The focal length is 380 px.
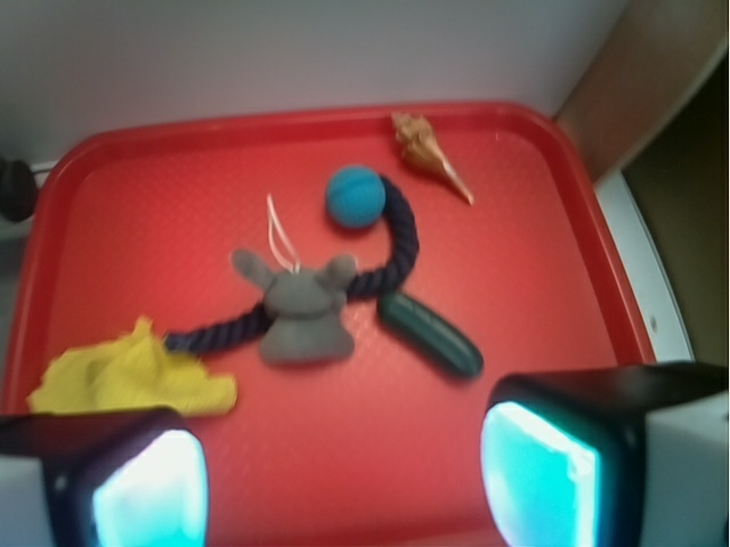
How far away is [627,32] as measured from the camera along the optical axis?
0.23 metres

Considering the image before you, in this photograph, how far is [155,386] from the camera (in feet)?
0.67

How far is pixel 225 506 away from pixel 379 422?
0.10 meters

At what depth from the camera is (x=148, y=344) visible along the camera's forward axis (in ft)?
0.71

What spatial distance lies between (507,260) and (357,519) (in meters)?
0.19

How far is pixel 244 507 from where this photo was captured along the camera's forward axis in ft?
0.67

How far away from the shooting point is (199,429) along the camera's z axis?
217mm

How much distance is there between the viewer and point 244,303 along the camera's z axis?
0.24 meters

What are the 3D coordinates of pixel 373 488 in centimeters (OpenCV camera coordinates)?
(1.5, 11.8, 20.8)

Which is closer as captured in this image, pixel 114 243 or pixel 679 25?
pixel 679 25

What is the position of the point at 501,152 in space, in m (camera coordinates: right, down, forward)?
(0.121, -0.100, 0.289)

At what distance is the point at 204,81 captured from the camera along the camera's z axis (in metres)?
0.26

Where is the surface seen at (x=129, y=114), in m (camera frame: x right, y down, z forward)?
(-0.163, -0.124, 0.271)

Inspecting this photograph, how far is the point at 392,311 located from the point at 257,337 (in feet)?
0.28

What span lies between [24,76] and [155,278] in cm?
16.7

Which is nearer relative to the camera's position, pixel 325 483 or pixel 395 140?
pixel 325 483

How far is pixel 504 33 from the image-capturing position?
0.799ft

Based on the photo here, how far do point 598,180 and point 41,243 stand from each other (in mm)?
405

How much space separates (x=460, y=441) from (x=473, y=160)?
20.1 centimetres

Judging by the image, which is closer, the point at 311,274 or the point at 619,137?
the point at 311,274

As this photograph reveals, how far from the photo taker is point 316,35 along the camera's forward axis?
0.776 ft
